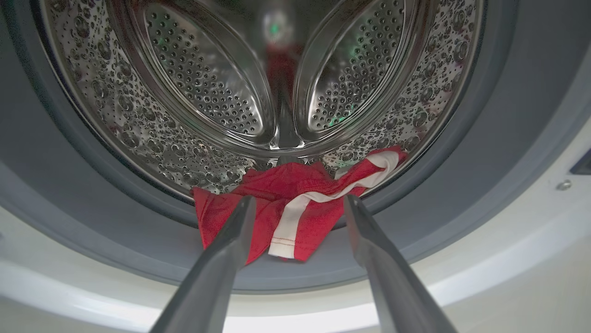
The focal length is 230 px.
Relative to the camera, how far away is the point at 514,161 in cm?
12.5

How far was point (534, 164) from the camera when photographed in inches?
4.72

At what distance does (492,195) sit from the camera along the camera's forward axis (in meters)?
0.137

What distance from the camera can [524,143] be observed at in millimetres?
120

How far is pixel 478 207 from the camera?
143 millimetres

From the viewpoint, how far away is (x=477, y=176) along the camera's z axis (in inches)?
5.78

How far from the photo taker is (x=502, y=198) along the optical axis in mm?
136

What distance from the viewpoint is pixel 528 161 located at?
12.0cm
